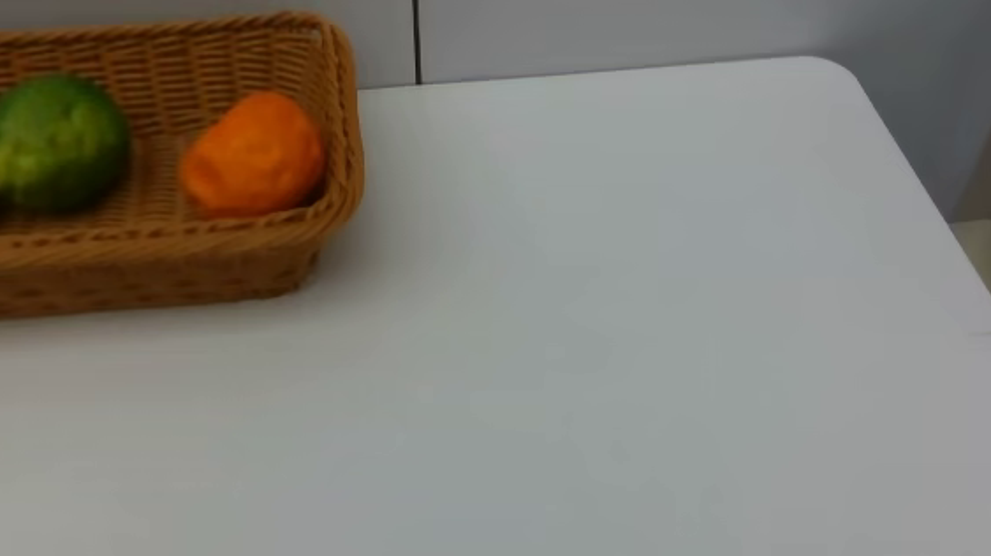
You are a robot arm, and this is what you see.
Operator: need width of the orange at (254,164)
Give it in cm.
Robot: Close to 7.3 cm.
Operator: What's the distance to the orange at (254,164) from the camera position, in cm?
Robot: 51.4 cm or so.
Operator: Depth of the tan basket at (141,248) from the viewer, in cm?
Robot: 48.6 cm or so.
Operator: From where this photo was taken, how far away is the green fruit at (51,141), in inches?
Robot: I'd say 21.7 in.
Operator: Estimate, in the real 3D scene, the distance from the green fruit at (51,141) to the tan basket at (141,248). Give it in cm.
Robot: Around 11.1 cm.
